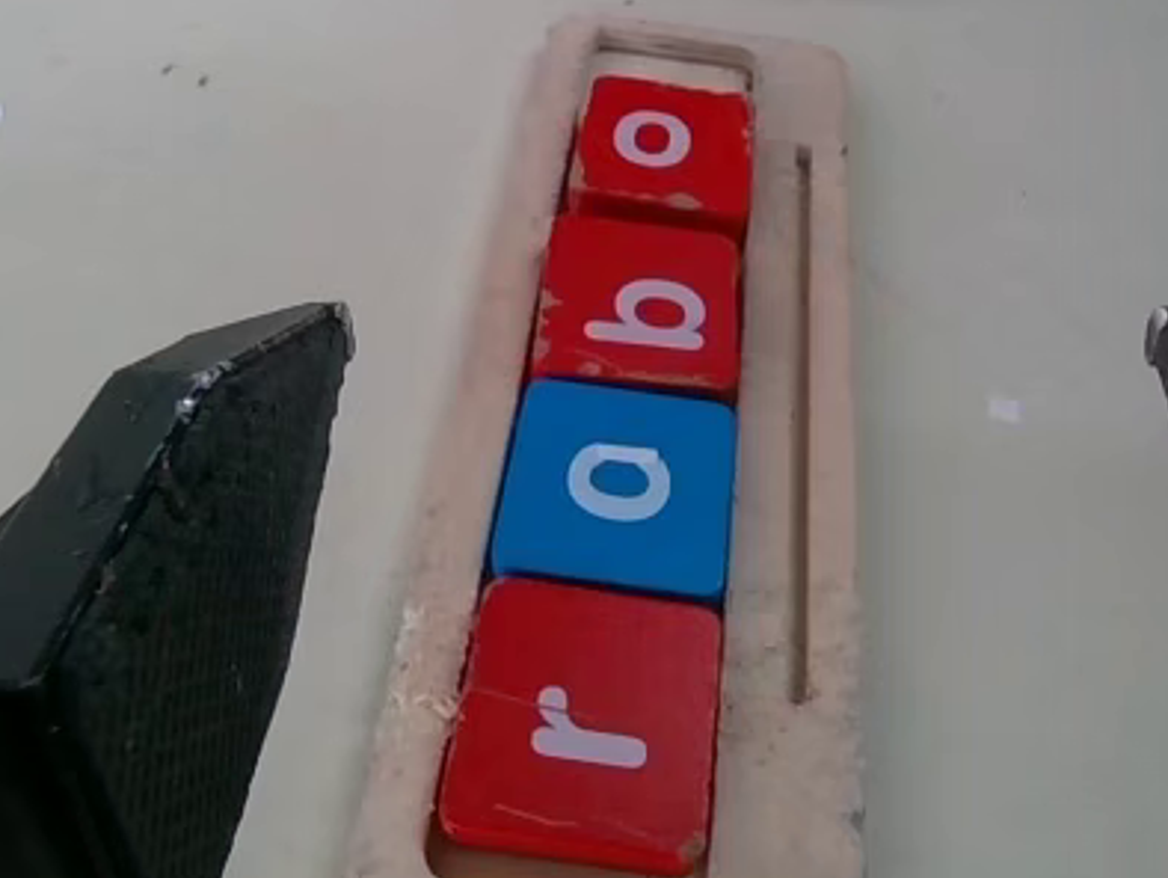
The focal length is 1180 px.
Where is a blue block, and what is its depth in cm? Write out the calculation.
Location: (618, 487)
Edges: (506, 474), (729, 503)
Apparent size = sqrt((729 - 506)^2 + (503 - 474)^2) = 225 px
Real size: about 3.1 cm
Distance = focal length * real size / apparent size = 1180 * 3.1 / 225 = 16.3 cm
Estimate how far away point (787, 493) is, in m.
0.17
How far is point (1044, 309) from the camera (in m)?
0.20
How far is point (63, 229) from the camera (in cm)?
18.6
